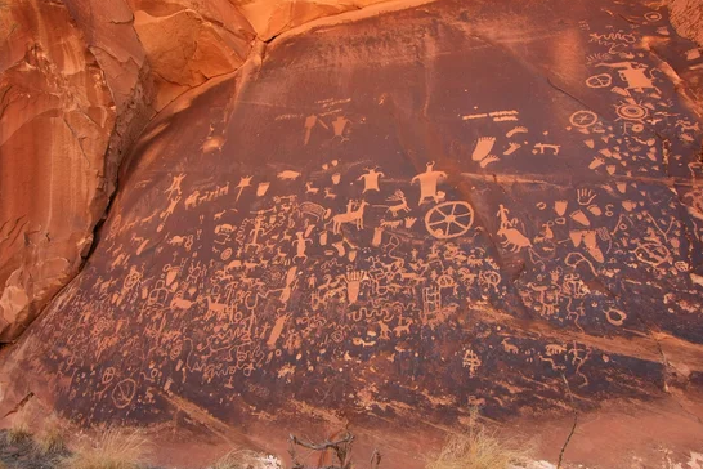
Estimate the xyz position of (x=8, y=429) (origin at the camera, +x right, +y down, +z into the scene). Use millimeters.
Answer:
(-2662, 1513, 4476)

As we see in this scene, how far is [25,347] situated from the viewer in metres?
5.00

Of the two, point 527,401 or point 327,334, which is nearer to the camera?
point 527,401

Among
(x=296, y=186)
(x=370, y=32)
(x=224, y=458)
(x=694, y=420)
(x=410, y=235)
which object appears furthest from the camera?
(x=370, y=32)

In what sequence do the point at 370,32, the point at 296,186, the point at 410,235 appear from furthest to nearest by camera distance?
the point at 370,32
the point at 296,186
the point at 410,235

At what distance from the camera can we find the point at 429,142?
4.48 metres

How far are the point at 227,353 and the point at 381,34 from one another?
3393mm

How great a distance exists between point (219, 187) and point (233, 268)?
39.9 inches

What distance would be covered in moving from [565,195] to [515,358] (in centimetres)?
119

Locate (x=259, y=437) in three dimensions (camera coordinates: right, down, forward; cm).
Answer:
(-54, 119, 340)

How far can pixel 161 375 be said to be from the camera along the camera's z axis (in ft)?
13.0

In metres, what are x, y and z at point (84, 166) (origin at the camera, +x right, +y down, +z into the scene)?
(-2.58, -0.65, 5.60)

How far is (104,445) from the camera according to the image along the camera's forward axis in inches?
144

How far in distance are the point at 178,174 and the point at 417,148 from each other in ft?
7.76

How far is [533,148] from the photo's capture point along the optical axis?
4050 mm

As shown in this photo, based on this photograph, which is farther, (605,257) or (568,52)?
(568,52)

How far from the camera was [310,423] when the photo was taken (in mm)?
3324

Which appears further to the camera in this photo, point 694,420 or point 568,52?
point 568,52

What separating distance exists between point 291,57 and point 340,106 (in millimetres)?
1166

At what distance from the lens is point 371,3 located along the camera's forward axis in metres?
6.06

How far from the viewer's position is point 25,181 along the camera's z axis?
219 inches

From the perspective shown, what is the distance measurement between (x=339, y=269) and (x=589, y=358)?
5.43 feet

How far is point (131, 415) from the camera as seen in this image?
389cm
